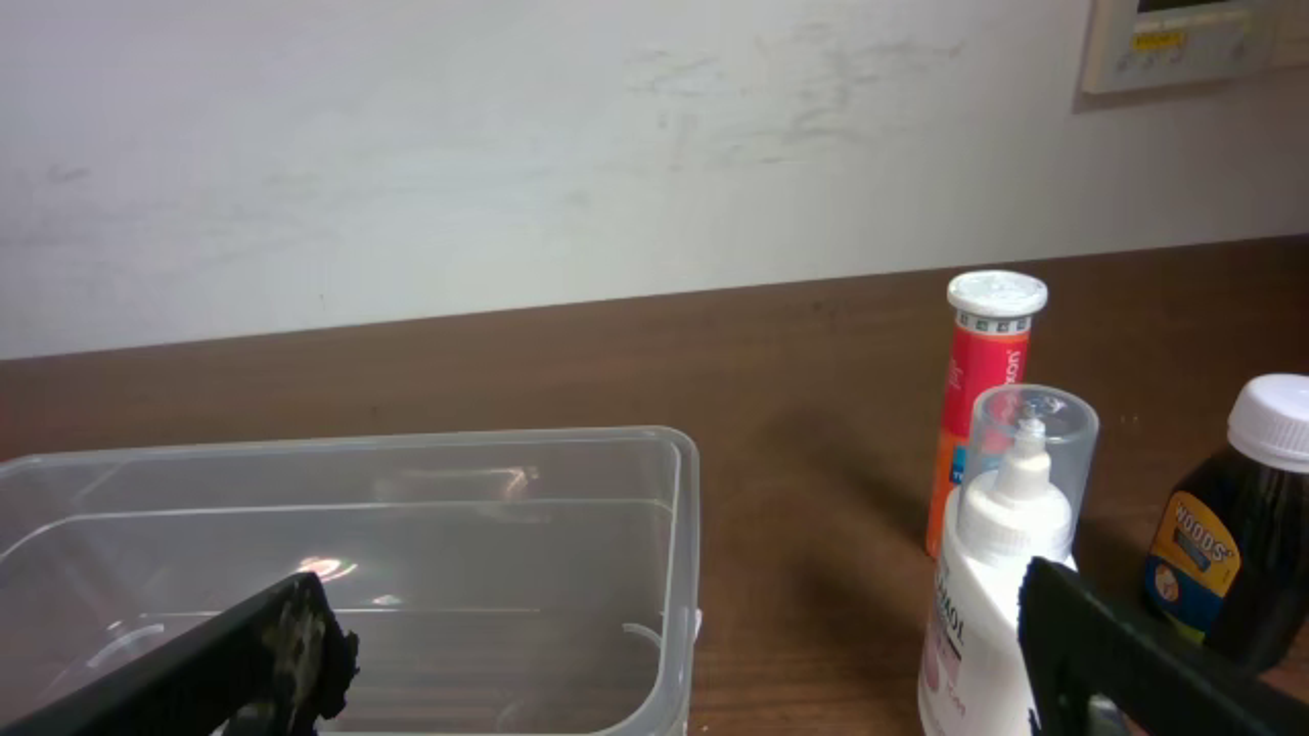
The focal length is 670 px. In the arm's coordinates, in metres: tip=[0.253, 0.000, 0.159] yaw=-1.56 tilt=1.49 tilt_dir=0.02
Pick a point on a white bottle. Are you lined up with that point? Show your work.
White bottle: at (1011, 512)
Spot straight below the gripper: below the image
Error right in the image ≈ 0.095 m
Error up in the image ≈ 0.075 m
Image right, in the arm's axes = (cos(yaw), sin(yaw)) = (cos(-1.56), sin(-1.56)) = (0.011, -1.000)
Image up, in the arm's axes = (-sin(yaw), cos(yaw)) = (1.000, 0.011)
Move = error right * image right + error up * image up = 0.095 * (0.011, -1.000) + 0.075 * (1.000, 0.011) = (0.076, -0.094) m
Target = tip + move = (0.253, 0.000) + (0.076, -0.094) = (0.329, -0.094) m
Length of the move = sqrt(0.076^2 + (-0.094)^2) = 0.121 m
Lined up (within 0.02 m)? 0.121 >= 0.02, so no
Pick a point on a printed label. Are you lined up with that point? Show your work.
Printed label: at (1193, 563)
Spot straight below the gripper: below the image
Error right in the image ≈ 0.189 m
Error up in the image ≈ 0.114 m
Image right, in the arm's axes = (cos(yaw), sin(yaw)) = (cos(-1.56), sin(-1.56)) = (0.011, -1.000)
Image up, in the arm's axes = (-sin(yaw), cos(yaw)) = (1.000, 0.011)
Move = error right * image right + error up * image up = 0.189 * (0.011, -1.000) + 0.114 * (1.000, 0.011) = (0.116, -0.188) m
Target = tip + move = (0.253, 0.000) + (0.116, -0.188) = (0.369, -0.188) m
Length of the move = sqrt(0.116^2 + (-0.188)^2) = 0.221 m
Lined up (within 0.02 m)? 0.221 >= 0.02, so no
